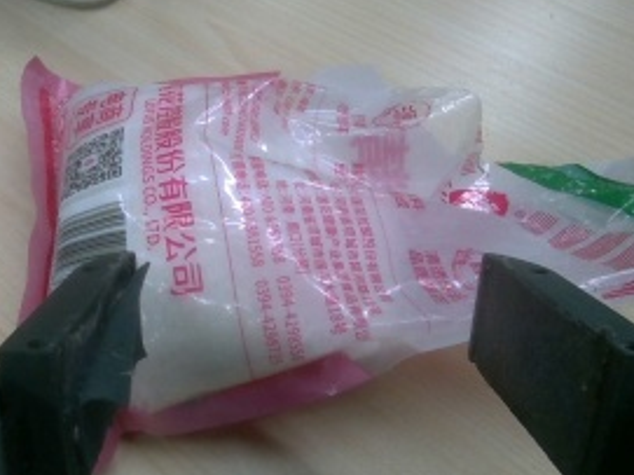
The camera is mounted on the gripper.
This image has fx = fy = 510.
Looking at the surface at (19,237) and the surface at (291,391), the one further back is the surface at (19,237).
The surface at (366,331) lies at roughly 12.2 cm from the camera.
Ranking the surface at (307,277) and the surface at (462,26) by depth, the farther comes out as the surface at (462,26).
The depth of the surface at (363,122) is 17.4 cm.
